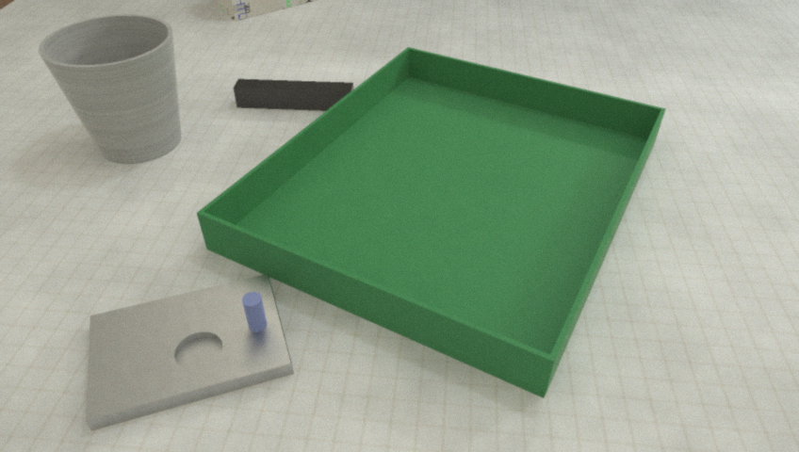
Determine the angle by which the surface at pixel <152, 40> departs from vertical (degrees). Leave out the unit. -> 9
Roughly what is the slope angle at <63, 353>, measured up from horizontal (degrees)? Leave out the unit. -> 0
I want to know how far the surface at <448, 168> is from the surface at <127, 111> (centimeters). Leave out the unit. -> 23.8
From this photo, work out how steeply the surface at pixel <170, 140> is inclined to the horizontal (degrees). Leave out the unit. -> 81
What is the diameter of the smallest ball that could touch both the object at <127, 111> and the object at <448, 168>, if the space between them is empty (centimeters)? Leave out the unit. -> 9.9
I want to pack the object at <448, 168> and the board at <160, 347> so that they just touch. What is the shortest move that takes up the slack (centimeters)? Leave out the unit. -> 0.4
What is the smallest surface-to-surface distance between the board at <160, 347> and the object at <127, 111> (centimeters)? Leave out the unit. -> 16.0
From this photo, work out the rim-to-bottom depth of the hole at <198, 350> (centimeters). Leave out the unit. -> 0.4
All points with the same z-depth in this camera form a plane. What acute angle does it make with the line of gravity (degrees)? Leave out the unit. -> 41
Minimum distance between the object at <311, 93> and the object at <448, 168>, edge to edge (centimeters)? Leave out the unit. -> 1.2
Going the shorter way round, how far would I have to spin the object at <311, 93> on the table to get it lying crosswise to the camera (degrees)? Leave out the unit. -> 4
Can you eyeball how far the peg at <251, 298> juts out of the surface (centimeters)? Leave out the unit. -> 2.2
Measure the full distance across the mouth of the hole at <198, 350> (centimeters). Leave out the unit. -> 2.5
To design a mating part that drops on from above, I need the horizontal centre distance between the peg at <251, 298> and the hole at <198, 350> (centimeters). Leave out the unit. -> 3.4
